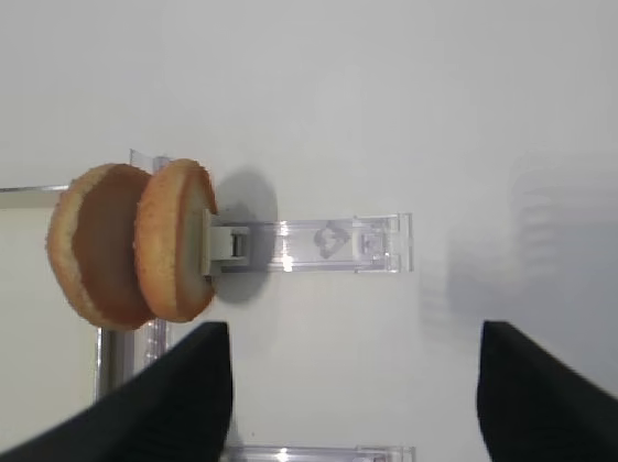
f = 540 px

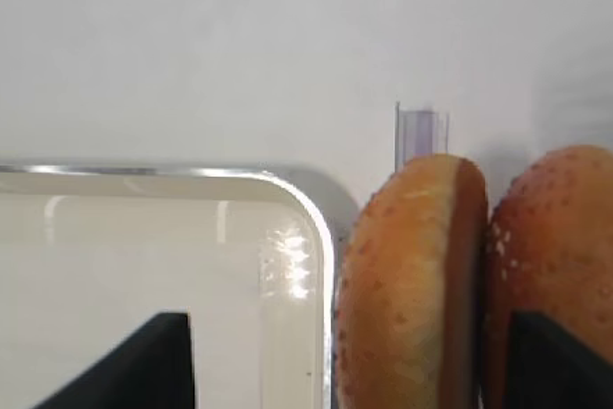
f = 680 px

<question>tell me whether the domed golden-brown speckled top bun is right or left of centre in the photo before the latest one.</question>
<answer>left</answer>
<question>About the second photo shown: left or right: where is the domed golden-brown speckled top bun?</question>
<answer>right</answer>
